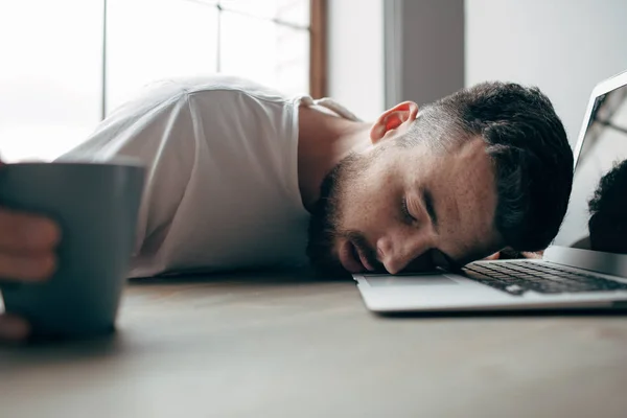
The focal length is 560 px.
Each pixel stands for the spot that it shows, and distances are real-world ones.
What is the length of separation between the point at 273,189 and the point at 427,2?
3.76ft

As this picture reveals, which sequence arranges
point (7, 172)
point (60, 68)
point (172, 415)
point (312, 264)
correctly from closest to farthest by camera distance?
point (172, 415)
point (7, 172)
point (312, 264)
point (60, 68)

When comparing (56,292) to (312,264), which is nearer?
(56,292)

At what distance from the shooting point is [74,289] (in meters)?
0.36

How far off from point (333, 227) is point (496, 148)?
290 mm

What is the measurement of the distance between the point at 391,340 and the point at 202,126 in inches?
22.6

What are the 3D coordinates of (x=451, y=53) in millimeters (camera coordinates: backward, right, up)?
(-1782, 439, 492)

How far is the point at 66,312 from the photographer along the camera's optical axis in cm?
37

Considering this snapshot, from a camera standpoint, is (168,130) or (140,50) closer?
(168,130)

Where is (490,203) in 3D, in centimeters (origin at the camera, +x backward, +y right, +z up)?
(-76, 24, 1)

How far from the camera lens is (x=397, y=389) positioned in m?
0.29

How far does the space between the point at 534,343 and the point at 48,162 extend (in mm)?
341

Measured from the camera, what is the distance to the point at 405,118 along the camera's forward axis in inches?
39.4

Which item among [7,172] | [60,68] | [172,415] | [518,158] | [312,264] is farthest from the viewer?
[60,68]

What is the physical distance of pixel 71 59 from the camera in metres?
1.40

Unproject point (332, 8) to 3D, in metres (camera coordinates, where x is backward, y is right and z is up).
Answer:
(-1.91, 0.07, 0.68)

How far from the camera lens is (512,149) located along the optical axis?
76 centimetres

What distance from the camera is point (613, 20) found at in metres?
1.19

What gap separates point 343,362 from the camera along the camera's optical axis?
0.35m

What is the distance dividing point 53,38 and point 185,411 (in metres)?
1.34

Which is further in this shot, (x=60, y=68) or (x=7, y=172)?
(x=60, y=68)

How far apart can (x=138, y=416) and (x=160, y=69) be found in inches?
56.4

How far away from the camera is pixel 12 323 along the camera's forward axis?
374 millimetres
